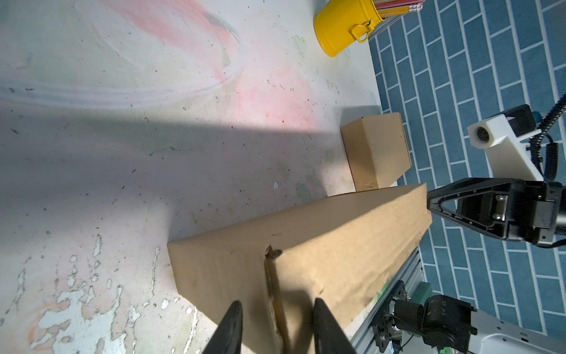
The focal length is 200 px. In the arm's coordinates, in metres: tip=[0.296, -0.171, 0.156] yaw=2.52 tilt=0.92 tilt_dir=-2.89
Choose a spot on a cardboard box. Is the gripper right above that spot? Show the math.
Cardboard box: at (329, 248)
Going straight down, the gripper lands at: (273, 308)
Error right in the image ~ 0.029 m
Error up in the image ~ 0.025 m
Image right, in the arm's axes = (cos(yaw), sin(yaw)) = (cos(2.52), sin(2.52)) = (-0.813, 0.582)
Image up, in the arm's axes = (-sin(yaw), cos(yaw)) = (-0.582, -0.813)
Move = error right * image right + error up * image up = 0.029 * (-0.813, 0.582) + 0.025 * (-0.582, -0.813) = (-0.038, -0.003) m
Target = tip + move = (0.296, -0.171) + (-0.038, -0.003) = (0.258, -0.174) m
Distance to move = sqrt((-0.038)**2 + (-0.003)**2) = 0.038 m
Lined up (within 0.02 m)? 0.038 >= 0.02, so no
